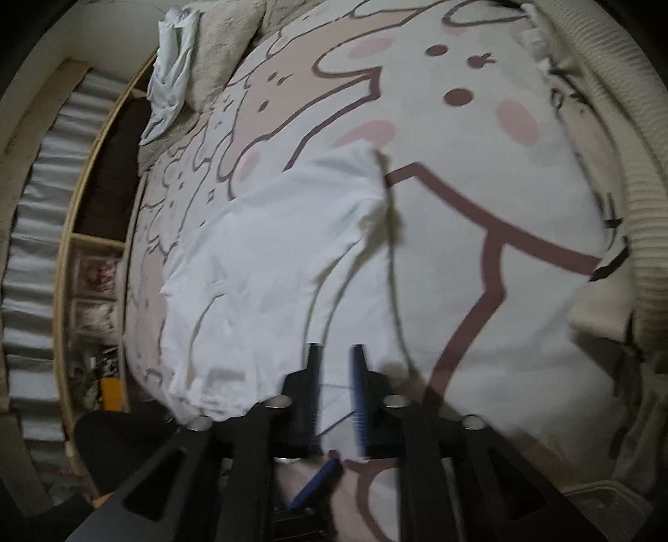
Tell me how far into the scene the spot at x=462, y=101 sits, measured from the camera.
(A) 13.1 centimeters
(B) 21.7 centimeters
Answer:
A
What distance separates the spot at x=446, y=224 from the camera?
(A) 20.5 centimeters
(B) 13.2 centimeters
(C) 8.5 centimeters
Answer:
B
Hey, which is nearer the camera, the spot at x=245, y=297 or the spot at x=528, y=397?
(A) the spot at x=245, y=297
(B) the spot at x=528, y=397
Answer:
B
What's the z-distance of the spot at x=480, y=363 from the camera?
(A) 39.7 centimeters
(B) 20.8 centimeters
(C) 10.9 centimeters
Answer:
C
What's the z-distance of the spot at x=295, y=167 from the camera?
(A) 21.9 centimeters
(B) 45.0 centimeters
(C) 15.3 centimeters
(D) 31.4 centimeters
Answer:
A
